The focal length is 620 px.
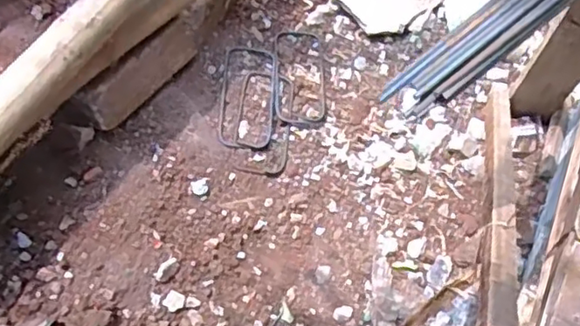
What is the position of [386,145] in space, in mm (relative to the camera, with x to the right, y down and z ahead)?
(221, -40, 1395)

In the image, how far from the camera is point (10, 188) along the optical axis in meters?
1.18

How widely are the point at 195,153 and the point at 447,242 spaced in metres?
0.57

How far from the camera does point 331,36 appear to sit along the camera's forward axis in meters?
1.47

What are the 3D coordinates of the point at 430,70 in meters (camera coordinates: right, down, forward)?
(0.144, -0.095, 0.626)

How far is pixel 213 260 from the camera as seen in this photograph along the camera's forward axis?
4.138ft

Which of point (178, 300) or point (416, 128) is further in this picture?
point (416, 128)

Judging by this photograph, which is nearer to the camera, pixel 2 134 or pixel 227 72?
pixel 2 134

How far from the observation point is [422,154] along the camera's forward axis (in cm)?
139.3

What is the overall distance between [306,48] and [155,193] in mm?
494

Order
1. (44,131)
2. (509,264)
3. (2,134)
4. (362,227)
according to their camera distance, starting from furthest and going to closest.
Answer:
(362,227), (44,131), (2,134), (509,264)

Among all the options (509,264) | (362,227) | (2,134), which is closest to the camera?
(509,264)

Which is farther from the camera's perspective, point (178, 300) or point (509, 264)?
point (178, 300)

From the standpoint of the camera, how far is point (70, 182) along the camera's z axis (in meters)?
1.22

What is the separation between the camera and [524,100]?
132.3 cm

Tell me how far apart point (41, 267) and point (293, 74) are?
65.5cm

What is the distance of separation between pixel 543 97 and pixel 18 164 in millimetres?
1056

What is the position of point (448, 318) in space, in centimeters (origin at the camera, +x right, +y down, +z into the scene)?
(32.7, 32.1, 123.5)

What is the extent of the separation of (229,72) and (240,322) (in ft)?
1.78

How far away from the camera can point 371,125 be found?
55.46 inches

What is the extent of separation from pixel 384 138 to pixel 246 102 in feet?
1.05

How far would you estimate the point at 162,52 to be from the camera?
1.27 metres

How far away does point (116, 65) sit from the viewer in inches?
46.39
